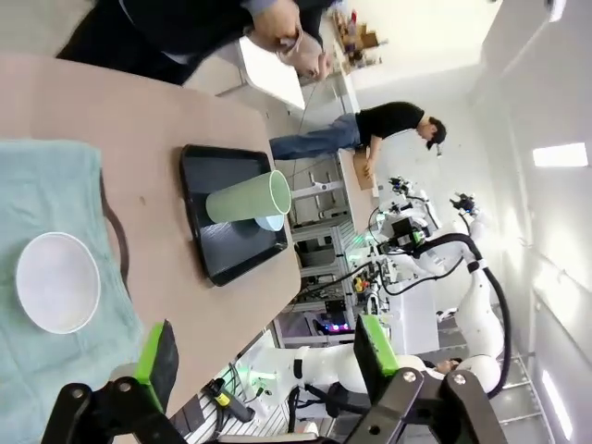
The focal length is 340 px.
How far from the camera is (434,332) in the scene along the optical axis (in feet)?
7.60

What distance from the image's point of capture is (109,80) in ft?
1.56

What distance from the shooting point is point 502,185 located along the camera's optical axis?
4004 millimetres

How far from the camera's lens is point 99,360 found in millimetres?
369

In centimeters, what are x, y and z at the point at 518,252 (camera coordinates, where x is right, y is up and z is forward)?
(301.3, -31.2, 369.7)

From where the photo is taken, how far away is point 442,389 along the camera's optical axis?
0.09m

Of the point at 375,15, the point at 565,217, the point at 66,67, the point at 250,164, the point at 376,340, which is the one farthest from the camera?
the point at 375,15

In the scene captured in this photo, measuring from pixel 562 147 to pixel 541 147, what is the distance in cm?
49.4

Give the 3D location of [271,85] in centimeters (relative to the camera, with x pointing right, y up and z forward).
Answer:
(-6.8, 55.4, 121.4)

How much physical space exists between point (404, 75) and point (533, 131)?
195.0cm

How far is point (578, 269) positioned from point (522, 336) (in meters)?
1.90

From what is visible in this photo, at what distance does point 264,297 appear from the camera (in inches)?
33.48

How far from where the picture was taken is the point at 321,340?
99.66 inches

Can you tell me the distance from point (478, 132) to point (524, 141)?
1.29m

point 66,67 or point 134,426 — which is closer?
point 134,426

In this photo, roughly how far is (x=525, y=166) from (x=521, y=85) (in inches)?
36.50

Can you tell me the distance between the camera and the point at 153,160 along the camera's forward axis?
1.835 ft

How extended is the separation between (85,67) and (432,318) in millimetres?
2610

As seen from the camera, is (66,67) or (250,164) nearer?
(66,67)

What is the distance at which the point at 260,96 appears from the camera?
10.755 ft

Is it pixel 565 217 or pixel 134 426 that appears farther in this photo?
pixel 565 217

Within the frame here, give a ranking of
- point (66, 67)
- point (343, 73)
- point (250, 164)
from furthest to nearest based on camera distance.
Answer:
point (343, 73) → point (250, 164) → point (66, 67)

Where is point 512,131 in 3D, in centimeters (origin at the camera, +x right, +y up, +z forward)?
(272.5, 118.7, 334.1)
